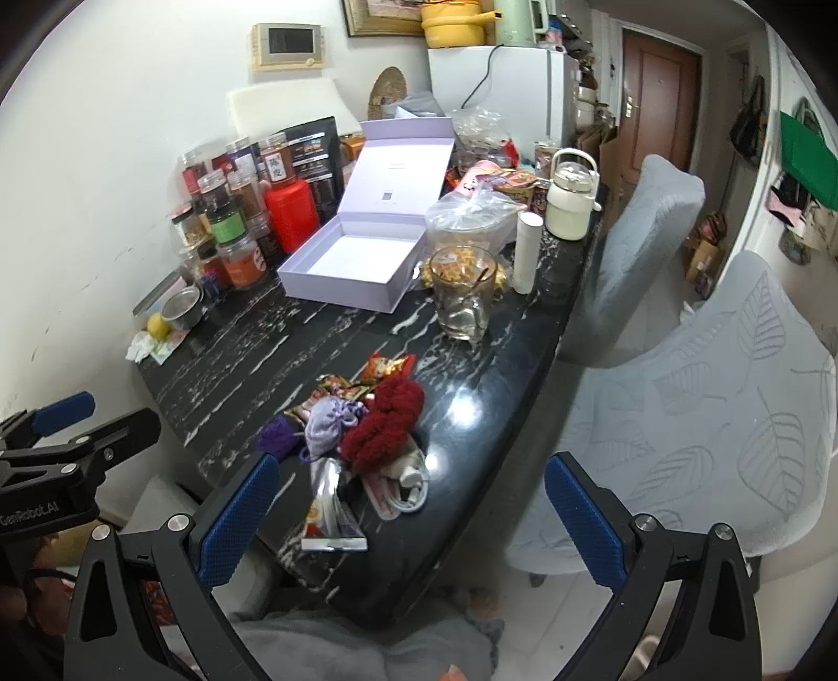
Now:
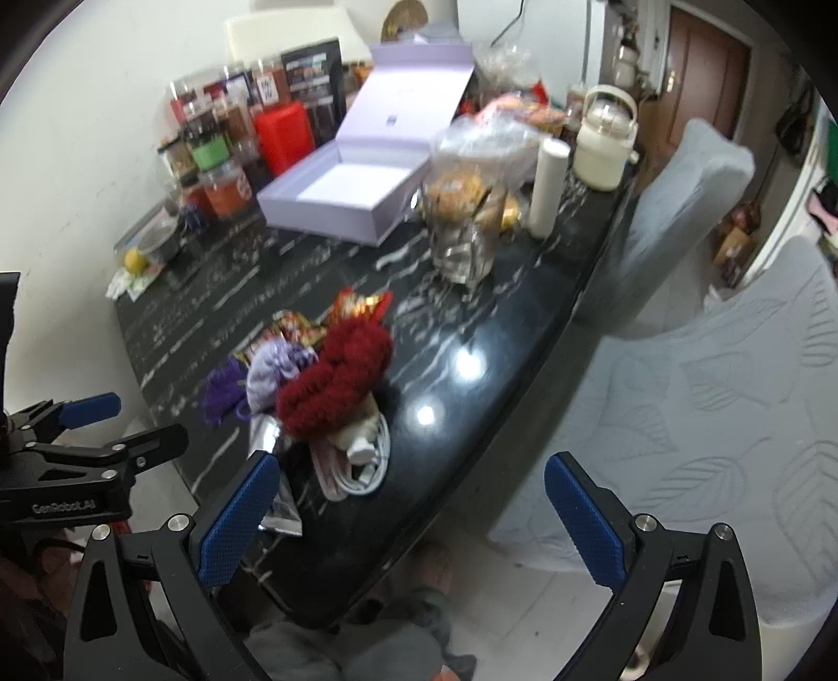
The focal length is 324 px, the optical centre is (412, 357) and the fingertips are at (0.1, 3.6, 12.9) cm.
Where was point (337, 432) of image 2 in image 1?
[389, 464]
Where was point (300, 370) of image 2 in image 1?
[358, 418]
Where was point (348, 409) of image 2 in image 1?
[401, 444]
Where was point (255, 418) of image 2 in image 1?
[316, 461]
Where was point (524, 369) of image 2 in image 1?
[522, 404]
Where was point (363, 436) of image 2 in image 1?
[410, 465]
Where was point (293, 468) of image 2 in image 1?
[350, 498]
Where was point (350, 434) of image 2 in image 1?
[400, 464]
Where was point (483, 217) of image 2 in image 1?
[480, 287]
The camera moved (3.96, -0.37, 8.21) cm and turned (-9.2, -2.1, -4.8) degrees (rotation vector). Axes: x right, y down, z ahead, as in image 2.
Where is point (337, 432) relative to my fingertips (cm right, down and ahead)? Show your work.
Same point in image 1: (389, 464)
Lens distortion: small
With the camera's turn undone = (389, 464) rotated by (9.2, 2.1, 4.8) degrees = (395, 407)
Shift in x = 395 - 337 = 58 px
Pixels from centre = 395 - 412 = -17 px
Depth = (focal length * move right - pixels from centre * move ahead) / shift = (324 * 3.96 - (-17) * 8.21) / 58 = (1283.04 - (-139.57)) / 58 = 1422.61 / 58 = 24.5 cm
Right of the camera ~ -5.9 cm
Down from the camera ~ 5.9 cm
From the fingertips = (right, down, depth) - fingertips = (-5.9, 5.9, 24.5) - (0.1, 3.6, 12.9) = (-6.0, 2.3, 11.6) cm
If I closed now, would that point be between the fingertips? no
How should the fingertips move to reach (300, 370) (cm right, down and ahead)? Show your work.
Same point in image 1: (358, 418)
Lens distortion: small
With the camera's turn undone = (358, 418) rotated by (9.2, 2.1, 4.8) degrees = (368, 361)
Shift in x = 368 - 300 = 68 px
Pixels from centre = 368 - 412 = -44 px
Depth = (focal length * move right - pixels from centre * move ahead) / shift = (324 * 3.96 - (-44) * 8.21) / 68 = (1283.04 - (-361.24)) / 68 = 1644.28 / 68 = 24.2 cm
Right of the camera ~ -8.6 cm
Down from the camera ~ 1.0 cm
From the fingertips = (right, down, depth) - fingertips = (-8.6, 1.0, 24.2) - (0.1, 3.6, 12.9) = (-8.7, -2.6, 11.3) cm
If I closed now, would that point be between the fingertips? no
